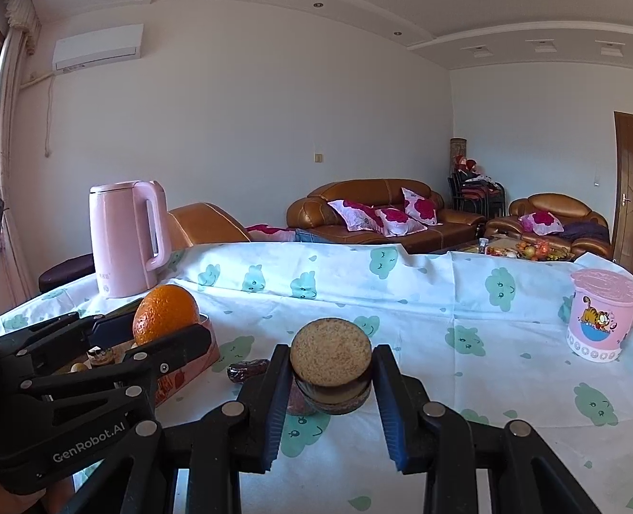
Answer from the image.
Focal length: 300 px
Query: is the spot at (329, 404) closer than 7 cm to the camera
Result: no
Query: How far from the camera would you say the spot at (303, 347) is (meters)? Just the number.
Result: 0.110
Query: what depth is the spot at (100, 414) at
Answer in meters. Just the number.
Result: 0.068
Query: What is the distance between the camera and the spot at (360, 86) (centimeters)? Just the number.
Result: 295.0
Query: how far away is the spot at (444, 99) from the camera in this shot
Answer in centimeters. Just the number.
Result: 375.6
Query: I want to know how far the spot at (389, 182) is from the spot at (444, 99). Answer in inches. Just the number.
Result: 82.6
